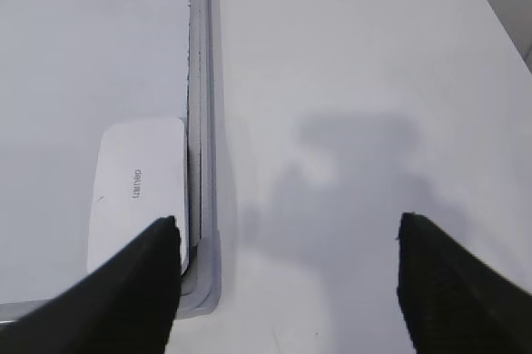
remaining stroke from the fingertips to the eraser seen at (137, 190) - 170 mm.
lateral correction for the eraser seen at (137, 190) - Left.
